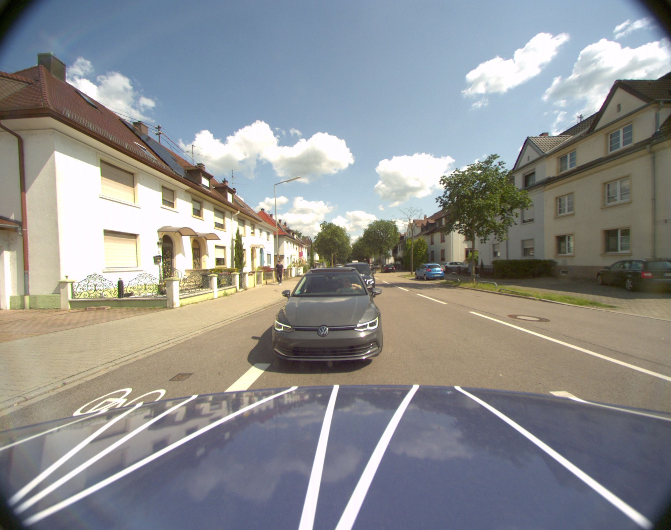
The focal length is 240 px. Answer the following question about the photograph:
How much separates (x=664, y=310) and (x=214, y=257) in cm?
2211

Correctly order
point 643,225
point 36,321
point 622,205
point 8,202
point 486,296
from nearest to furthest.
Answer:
point 36,321 → point 8,202 → point 486,296 → point 643,225 → point 622,205

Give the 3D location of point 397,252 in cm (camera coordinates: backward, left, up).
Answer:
(-6266, -1616, 389)

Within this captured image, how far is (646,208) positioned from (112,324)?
24176 millimetres

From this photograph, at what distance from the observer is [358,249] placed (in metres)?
64.4

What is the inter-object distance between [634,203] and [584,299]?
8.99 m

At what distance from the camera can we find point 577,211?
16.4 meters

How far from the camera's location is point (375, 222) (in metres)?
49.2

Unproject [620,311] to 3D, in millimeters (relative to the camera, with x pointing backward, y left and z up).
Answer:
(-7715, -9284, -1422)

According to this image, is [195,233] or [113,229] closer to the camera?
[113,229]

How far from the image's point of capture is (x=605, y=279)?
1232 cm

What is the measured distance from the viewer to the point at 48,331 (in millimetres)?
5800

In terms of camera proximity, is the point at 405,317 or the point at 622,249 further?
the point at 622,249

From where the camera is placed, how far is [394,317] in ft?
23.8

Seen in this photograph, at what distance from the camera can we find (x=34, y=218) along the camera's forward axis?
25.8 feet

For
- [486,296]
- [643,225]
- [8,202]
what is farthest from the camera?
[643,225]

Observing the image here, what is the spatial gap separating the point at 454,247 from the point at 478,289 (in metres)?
24.6

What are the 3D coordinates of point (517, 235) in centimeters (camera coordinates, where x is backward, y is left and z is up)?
(-2213, -1698, 300)

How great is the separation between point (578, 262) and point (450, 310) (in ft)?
51.4

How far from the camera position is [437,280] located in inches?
815

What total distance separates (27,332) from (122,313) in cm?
207

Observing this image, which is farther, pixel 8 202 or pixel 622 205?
pixel 622 205

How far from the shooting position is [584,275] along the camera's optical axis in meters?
16.0
